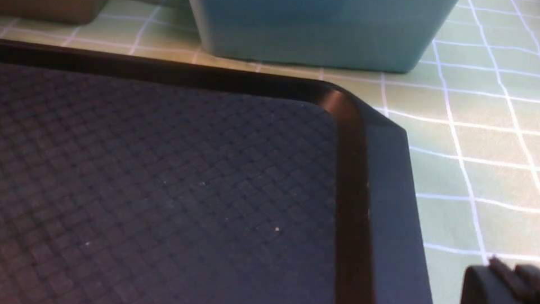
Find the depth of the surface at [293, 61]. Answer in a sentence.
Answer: In camera coordinates, the surface at [293, 61] has a depth of 39.8 centimetres.
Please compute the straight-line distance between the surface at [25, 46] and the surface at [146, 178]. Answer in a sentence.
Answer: The 3D distance between the surface at [25, 46] and the surface at [146, 178] comes to 14.9 centimetres.
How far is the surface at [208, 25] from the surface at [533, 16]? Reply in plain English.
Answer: Straight-line distance, the surface at [208, 25] to the surface at [533, 16]: 32.7 centimetres.
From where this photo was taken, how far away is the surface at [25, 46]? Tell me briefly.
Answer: The surface at [25, 46] sits 36.9 centimetres from the camera.
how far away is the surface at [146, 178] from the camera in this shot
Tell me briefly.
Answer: The depth of the surface at [146, 178] is 29.5 centimetres.
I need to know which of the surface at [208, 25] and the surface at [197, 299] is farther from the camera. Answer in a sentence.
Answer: Comparing the surface at [197, 299] and the surface at [208, 25], the more distant object is the surface at [208, 25].
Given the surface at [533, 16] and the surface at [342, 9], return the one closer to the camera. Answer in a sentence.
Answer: Comparing the surface at [533, 16] with the surface at [342, 9], the nearer to the camera is the surface at [342, 9].
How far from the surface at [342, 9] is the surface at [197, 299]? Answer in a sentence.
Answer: The actual distance between the surface at [197, 299] and the surface at [342, 9] is close to 21.6 centimetres.
